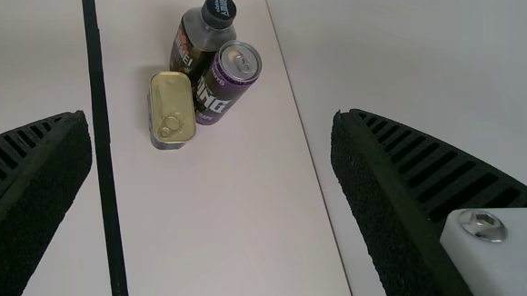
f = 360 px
Q1. If crop_x is updated from the black strip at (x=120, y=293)'s center x to the bottle at (x=206, y=29)'s center x, does the crop move toward the right or left?
A1. right

Q2. Working leftmost-first in the camera view, which should be grasped before the other, the black strip or the bottle at (x=206, y=29)?
A2. the black strip

